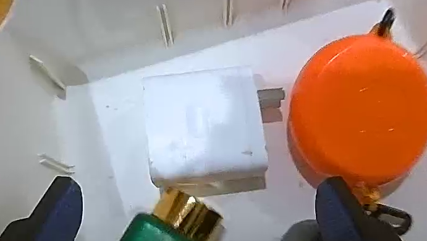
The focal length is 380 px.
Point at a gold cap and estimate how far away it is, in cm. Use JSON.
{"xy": [188, 216], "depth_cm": 15.6}
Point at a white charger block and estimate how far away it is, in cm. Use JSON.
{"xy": [204, 124], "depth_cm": 17.4}
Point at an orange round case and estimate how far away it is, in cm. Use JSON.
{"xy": [361, 118], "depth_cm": 16.1}
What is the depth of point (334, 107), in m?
0.164
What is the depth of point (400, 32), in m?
0.222
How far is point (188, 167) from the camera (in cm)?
16.7
